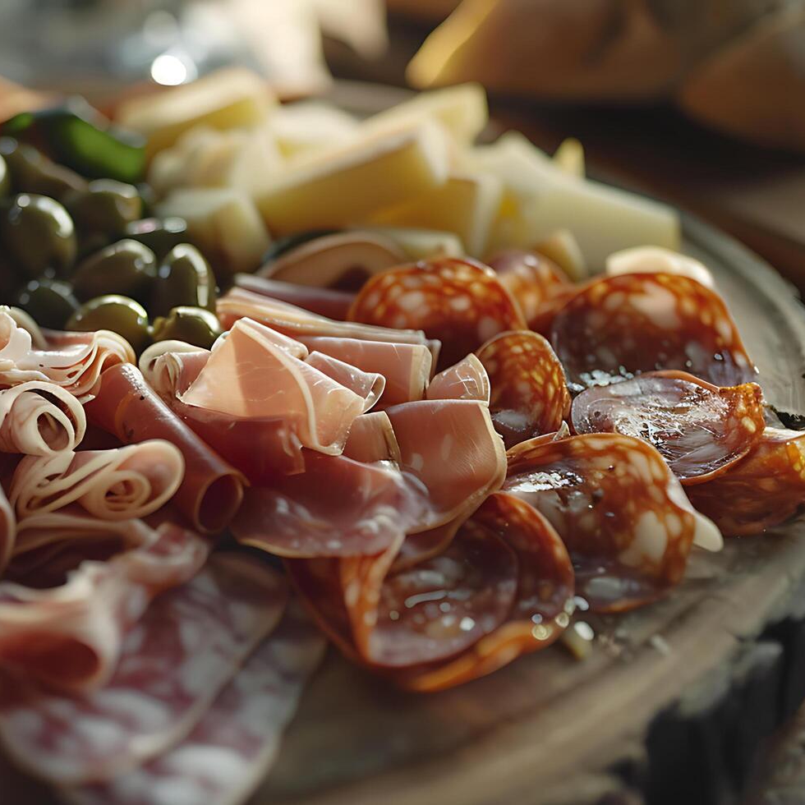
[request] Based on this photo, what's the distance between the wedge of cheese near (356,180) and the cured meat slice near (141,680)?
[reply] That's roughly 16.7 centimetres.
[request] Identify whichever of the cured meat slice near (141,680) and the wedge of cheese near (356,180) lies farther from the camera.
[reply] The wedge of cheese.
[request] What margin of depth does the point at (549,391) have over the point at (478,593)?
[reply] About 3.7 centimetres.
[request] What's the depth to the point at (524,602)?
[reply] 24.7 centimetres from the camera.
[request] what's the real distance the point at (549,391) to the point at (478,593)
[reply] About 5.7 centimetres apart.
[request] what depth is the point at (318,587) at
[reply] 25.0 centimetres or so.
